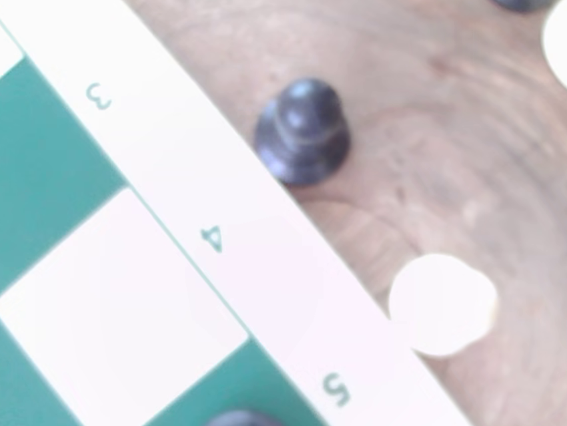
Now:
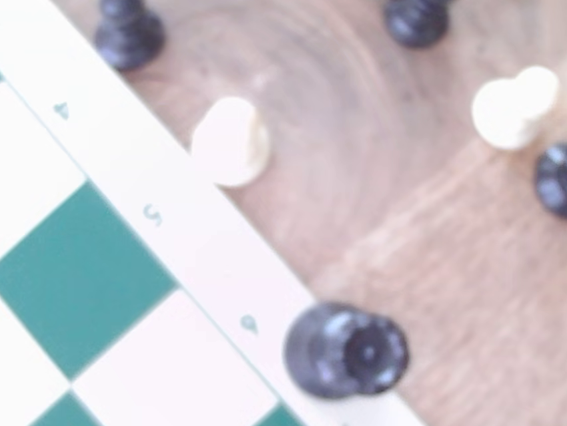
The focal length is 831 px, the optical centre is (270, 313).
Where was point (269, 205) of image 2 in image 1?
[478, 379]
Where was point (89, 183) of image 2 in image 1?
[248, 343]
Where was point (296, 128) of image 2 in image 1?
[513, 279]
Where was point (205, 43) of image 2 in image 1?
[401, 153]
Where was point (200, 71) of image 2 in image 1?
[396, 194]
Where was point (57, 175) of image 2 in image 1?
[205, 330]
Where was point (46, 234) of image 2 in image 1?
[190, 407]
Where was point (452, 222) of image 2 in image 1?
out of view
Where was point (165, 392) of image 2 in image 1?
out of view
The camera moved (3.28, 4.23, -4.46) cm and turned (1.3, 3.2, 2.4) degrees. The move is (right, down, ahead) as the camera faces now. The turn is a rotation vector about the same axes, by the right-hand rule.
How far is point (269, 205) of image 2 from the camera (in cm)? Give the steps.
In image 1: (478, 379)
Lens distortion: too large to triangulate
Depth ≈ 20.5 cm
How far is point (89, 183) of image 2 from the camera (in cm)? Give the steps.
In image 1: (248, 343)
Lens distortion: too large to triangulate
Depth ≈ 20.1 cm
